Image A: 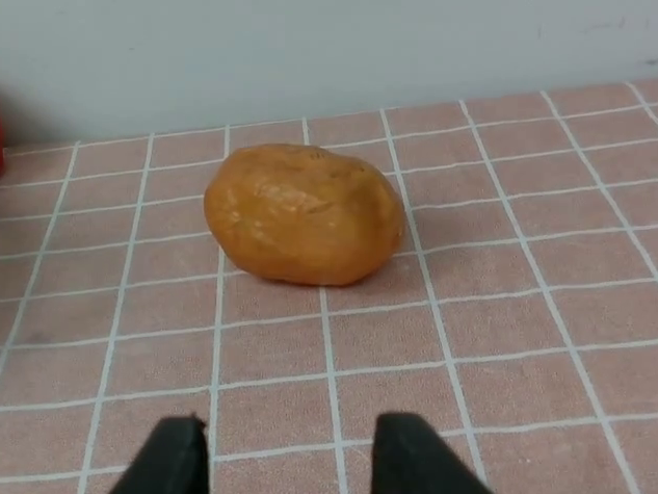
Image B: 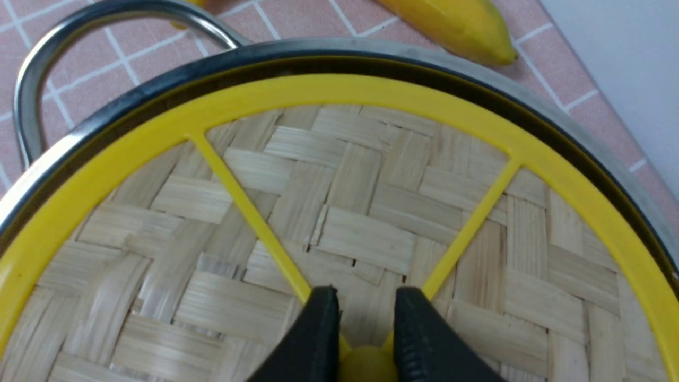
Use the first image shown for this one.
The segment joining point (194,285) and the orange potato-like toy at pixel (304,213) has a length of 7.7cm.
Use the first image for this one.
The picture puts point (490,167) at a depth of 51.4cm.
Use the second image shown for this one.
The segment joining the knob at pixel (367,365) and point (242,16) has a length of 23.1cm.
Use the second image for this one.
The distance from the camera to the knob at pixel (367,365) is 11.2cm.
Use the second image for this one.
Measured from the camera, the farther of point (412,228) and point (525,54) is point (525,54).
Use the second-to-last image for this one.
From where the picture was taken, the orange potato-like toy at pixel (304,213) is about 40.9cm away.
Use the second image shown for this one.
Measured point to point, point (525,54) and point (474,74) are 9.9cm apart.
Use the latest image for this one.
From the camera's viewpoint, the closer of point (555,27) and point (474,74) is point (474,74).
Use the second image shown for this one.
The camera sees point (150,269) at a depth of 13.4cm.
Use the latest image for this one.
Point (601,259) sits 15.7cm from the camera.
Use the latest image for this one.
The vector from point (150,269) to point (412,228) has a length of 7.6cm.
